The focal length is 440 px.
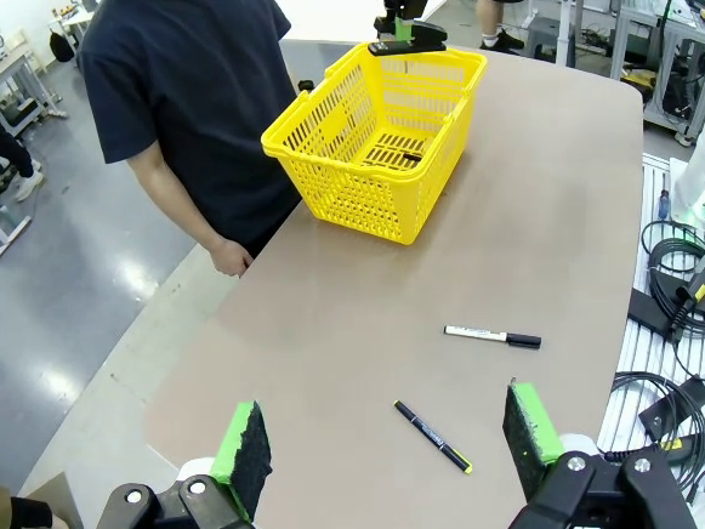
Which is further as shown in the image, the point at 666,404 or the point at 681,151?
the point at 681,151

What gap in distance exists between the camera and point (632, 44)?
2.247m

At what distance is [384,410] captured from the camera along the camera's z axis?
1.815 feet

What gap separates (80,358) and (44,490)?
2.221 feet

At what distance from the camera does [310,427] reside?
0.553 meters

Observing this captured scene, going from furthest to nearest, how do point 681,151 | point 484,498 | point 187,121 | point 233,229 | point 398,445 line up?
point 681,151, point 233,229, point 187,121, point 398,445, point 484,498

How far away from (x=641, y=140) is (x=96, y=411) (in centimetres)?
210.7

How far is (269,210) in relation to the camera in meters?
0.974

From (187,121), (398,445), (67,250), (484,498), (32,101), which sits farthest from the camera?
(32,101)

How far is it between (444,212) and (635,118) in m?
0.558

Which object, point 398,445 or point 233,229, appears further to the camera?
point 233,229

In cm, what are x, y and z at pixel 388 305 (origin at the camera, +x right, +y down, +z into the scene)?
(5.4, 6.0, 64.7)

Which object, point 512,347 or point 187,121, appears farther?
point 187,121

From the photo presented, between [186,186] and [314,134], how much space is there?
1.097ft

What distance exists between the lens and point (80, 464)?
144.8 centimetres

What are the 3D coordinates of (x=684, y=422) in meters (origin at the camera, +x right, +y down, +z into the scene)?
(0.564, 0.267, 0.557)

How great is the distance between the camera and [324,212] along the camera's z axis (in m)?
0.721

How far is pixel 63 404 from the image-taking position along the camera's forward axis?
1.666 m

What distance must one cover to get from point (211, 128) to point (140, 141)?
13.9 cm

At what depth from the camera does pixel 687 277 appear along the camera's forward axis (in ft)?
2.381

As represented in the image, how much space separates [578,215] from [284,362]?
54.3 cm

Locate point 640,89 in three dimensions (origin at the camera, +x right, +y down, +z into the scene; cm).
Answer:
(168.2, -103.2, 204.1)

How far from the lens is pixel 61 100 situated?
3.864m
